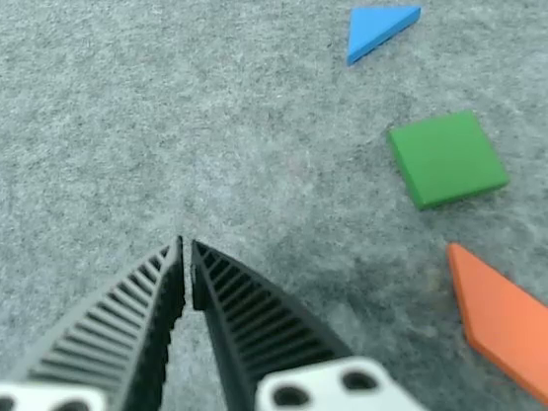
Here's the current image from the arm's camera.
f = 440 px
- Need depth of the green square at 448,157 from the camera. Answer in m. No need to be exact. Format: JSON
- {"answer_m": 0.18}
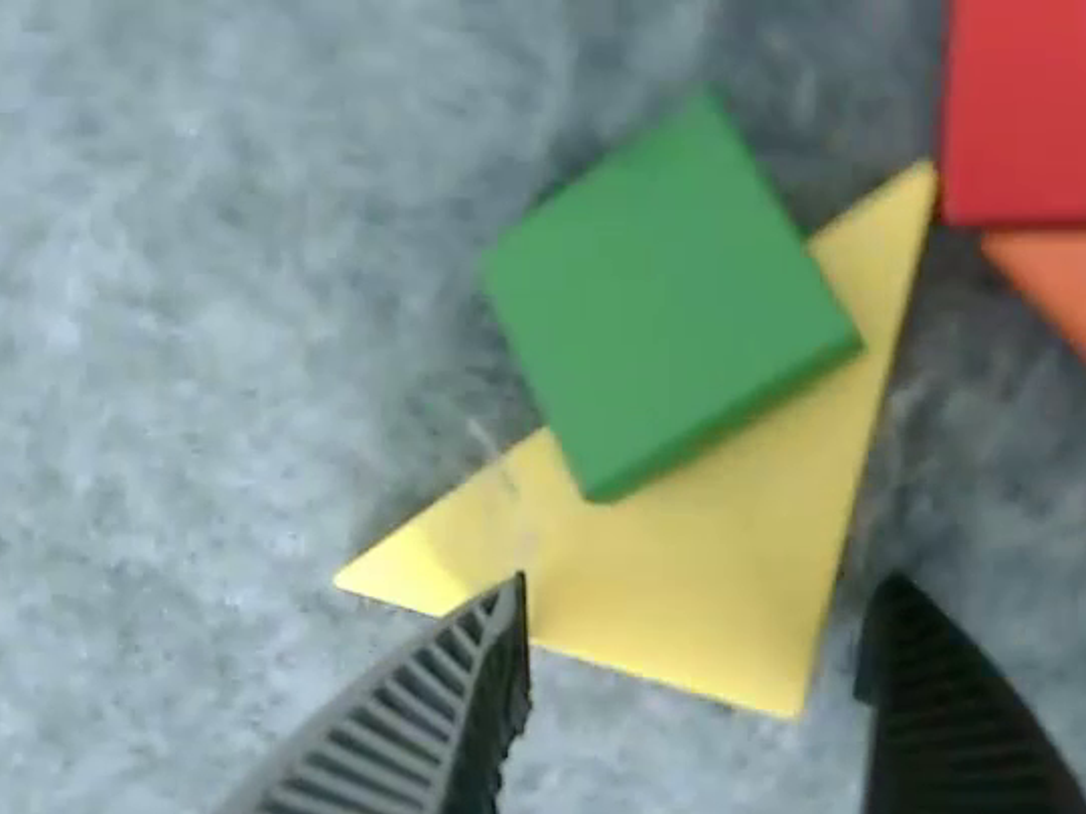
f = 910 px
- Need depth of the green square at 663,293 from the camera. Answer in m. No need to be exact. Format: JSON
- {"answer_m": 0.11}
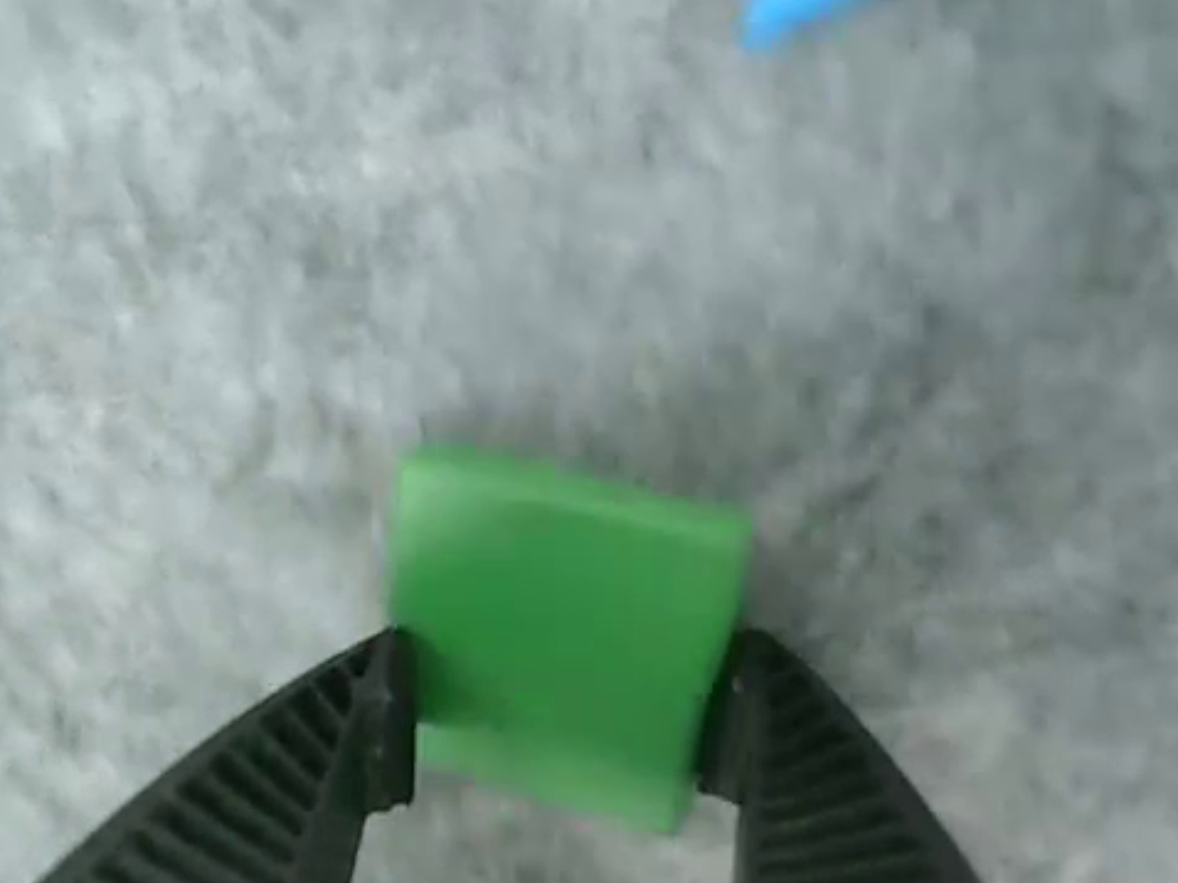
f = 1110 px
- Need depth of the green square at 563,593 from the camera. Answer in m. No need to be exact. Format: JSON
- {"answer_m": 0.11}
